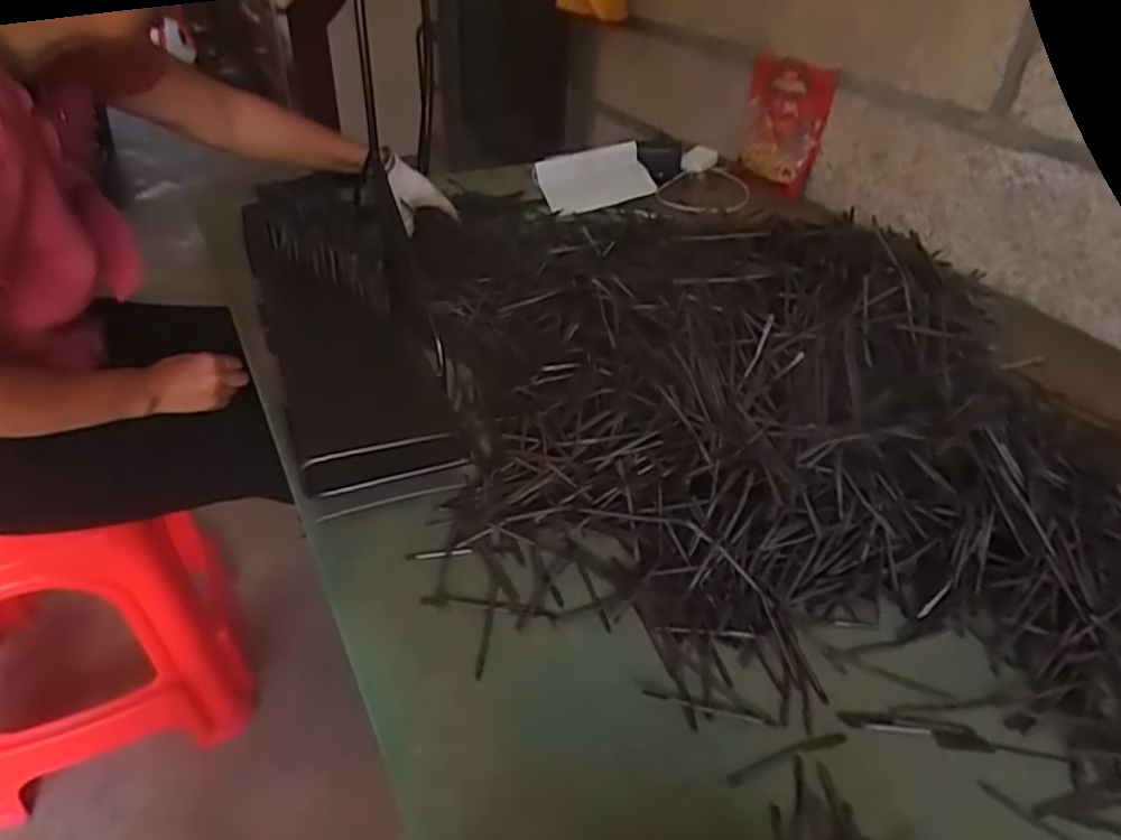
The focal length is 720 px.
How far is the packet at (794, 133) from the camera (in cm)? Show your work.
Endpoints: (801, 60), (769, 184)
True size ≈ 21.9 cm
Size in pixels = √((801 − 769)² + (184 − 60)²) = 128 px
Distance = focal length × true size / size in pixels = 720 × 21.9 / 128 = 123.2 cm
